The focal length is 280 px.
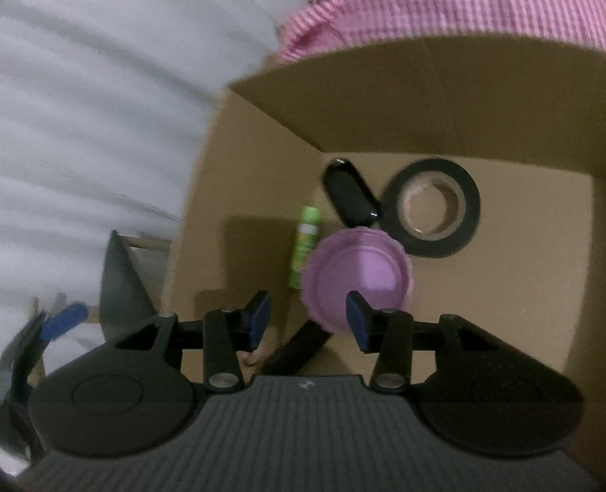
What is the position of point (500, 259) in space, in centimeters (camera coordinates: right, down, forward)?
(13.3, 1.5, 16.2)

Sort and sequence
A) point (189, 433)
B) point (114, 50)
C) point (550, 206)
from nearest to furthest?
point (189, 433)
point (550, 206)
point (114, 50)

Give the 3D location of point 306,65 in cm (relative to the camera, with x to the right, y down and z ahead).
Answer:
(-0.1, -10.0, 14.4)

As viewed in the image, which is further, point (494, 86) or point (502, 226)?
point (502, 226)

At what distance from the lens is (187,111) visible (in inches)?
39.65

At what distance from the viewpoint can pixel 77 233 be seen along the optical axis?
784 mm

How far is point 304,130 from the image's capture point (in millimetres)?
223

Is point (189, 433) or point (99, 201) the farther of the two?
point (99, 201)

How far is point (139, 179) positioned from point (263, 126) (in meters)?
0.971

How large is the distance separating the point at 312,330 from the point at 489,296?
137 mm

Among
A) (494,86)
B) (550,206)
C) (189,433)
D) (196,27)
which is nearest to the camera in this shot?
(189,433)

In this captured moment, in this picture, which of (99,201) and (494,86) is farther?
(99,201)

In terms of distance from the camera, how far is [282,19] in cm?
95.2

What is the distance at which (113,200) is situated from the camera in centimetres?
87.3

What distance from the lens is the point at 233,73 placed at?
1067 millimetres

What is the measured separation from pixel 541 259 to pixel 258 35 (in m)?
1.374

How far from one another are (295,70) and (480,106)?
0.366 feet

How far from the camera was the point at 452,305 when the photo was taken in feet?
0.578

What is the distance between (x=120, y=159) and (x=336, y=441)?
1119 millimetres

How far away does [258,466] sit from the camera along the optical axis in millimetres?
36

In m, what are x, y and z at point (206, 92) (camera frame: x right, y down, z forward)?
(-0.426, -0.610, 1.029)

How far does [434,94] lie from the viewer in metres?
0.133

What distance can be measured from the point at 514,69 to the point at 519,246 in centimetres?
11.9
